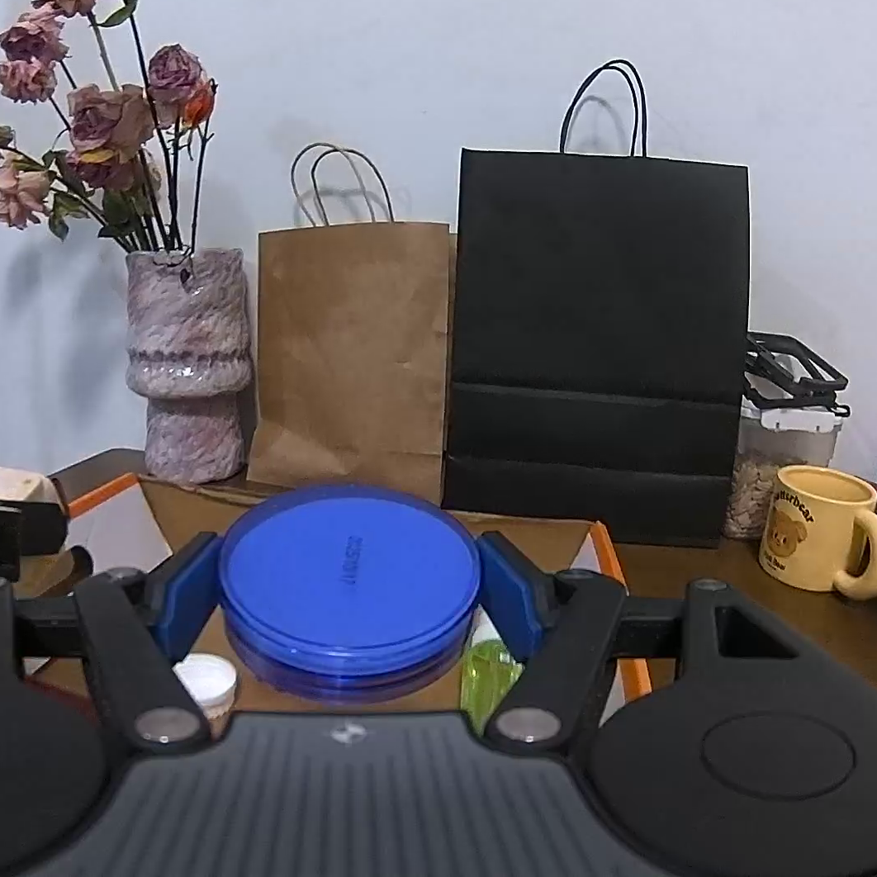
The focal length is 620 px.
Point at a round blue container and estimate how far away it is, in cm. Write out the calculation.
Pixel: (346, 588)
Endpoints: (221, 594), (476, 594)
Apparent size = 476 - 221 = 255 px
Actual size ~ 5.2 cm
Distance from the camera = focal length * actual size / apparent size = 620 * 5.2 / 255 = 12.6 cm
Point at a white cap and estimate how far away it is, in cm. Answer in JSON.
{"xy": [208, 677], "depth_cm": 29.0}
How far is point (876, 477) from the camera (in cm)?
50.4
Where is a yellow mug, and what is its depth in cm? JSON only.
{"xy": [823, 509], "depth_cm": 35.9}
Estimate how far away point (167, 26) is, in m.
0.655
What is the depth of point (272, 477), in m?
0.636
